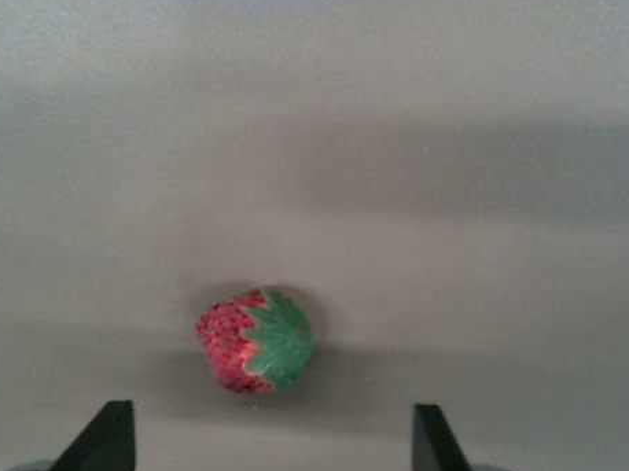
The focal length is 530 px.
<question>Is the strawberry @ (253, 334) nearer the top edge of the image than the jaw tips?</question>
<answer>yes</answer>
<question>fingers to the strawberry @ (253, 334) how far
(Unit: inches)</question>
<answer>1.1</answer>
